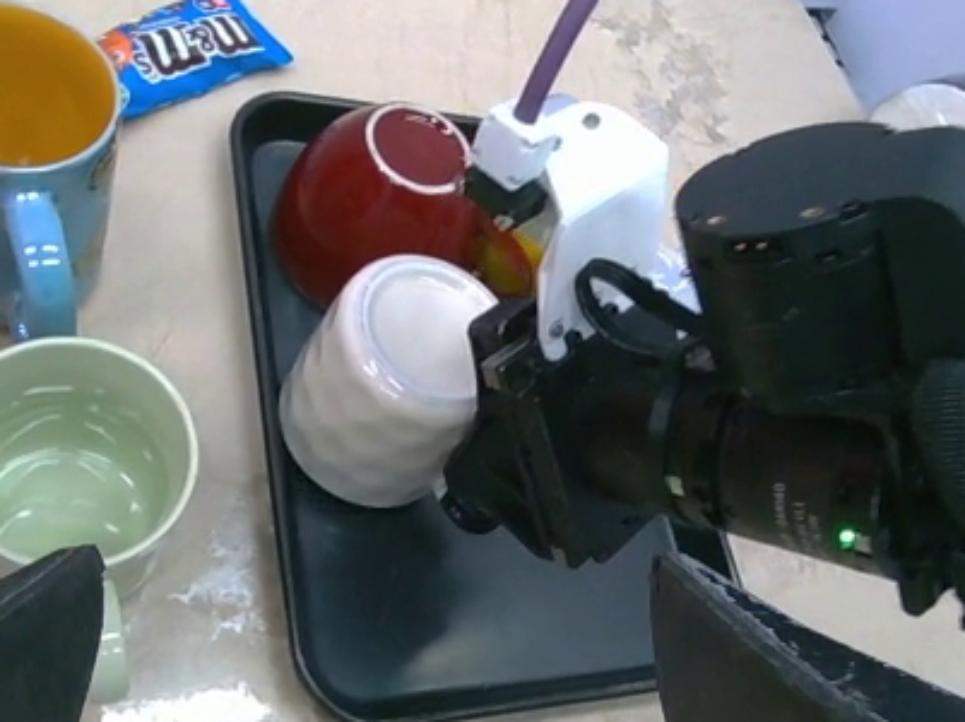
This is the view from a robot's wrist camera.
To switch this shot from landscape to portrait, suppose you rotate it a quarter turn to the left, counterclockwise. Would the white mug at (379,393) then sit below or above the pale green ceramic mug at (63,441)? above
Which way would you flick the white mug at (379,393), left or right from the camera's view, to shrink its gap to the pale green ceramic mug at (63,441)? left
